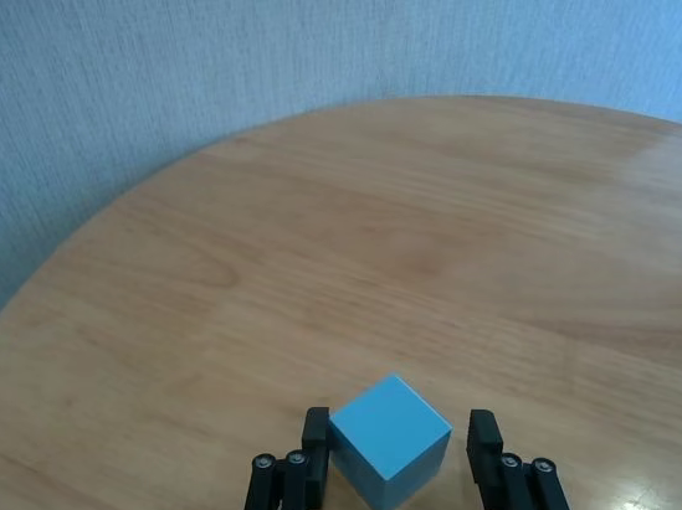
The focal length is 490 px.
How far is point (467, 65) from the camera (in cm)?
50.6
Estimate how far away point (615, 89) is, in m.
0.751
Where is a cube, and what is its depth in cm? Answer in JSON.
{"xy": [390, 439], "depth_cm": 15.9}
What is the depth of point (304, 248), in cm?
27.8
